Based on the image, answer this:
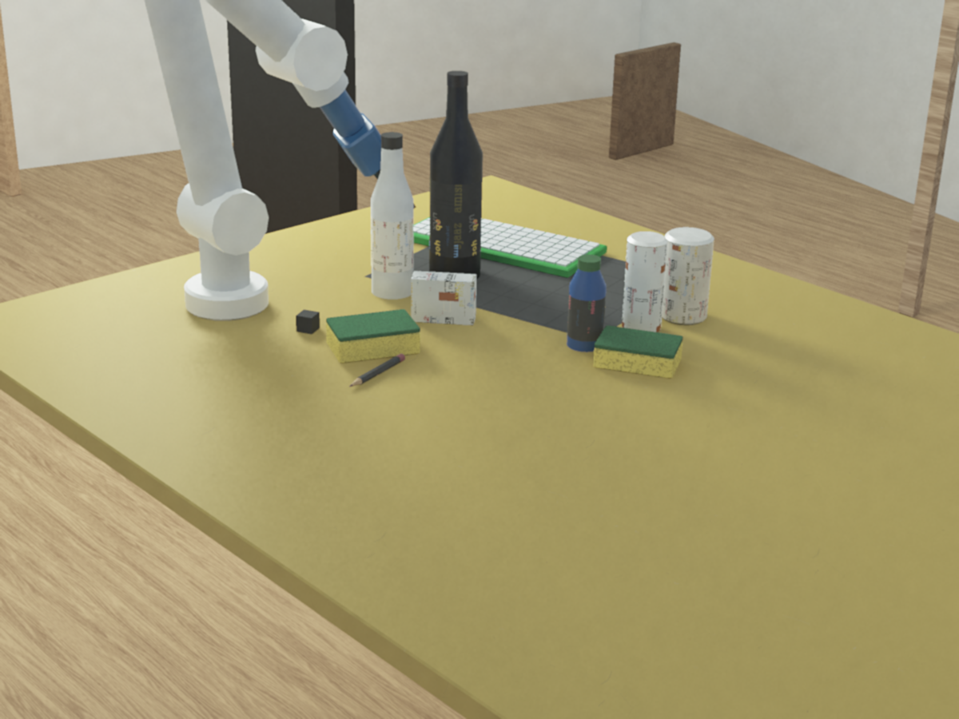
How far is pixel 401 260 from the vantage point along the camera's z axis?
2.06m

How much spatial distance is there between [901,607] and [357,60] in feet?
14.84

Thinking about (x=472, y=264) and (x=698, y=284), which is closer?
(x=698, y=284)

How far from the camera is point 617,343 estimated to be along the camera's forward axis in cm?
187.4

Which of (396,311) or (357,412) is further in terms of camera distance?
(396,311)

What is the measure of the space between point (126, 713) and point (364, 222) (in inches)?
35.58

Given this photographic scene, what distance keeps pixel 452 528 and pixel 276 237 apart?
36.22 inches

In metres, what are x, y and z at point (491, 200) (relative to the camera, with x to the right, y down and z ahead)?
(0.021, -0.270, 2.496)

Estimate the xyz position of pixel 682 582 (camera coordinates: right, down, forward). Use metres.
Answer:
(0.198, 0.218, 1.431)

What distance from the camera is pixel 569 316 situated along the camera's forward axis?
192.5 cm

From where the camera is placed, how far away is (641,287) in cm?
194.6

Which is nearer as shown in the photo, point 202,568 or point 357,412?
point 357,412

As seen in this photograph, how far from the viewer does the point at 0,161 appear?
191.04 inches

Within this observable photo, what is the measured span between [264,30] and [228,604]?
3.965ft

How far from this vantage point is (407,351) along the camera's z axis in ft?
6.24

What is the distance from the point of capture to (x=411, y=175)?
5.17 m

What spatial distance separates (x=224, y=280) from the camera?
6.549 ft
